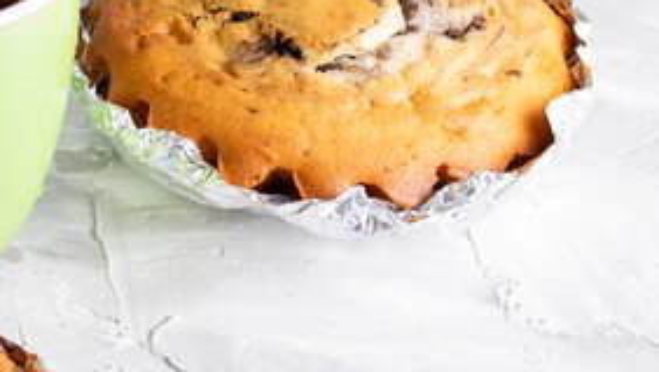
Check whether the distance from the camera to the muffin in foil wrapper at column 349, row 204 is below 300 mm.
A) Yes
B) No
B
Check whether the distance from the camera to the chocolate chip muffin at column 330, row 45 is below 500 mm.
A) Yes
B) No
B
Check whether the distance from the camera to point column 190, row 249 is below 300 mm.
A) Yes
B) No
B
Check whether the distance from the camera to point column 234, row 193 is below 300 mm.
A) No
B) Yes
A
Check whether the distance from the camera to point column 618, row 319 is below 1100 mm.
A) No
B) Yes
B
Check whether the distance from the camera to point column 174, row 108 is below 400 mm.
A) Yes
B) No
B
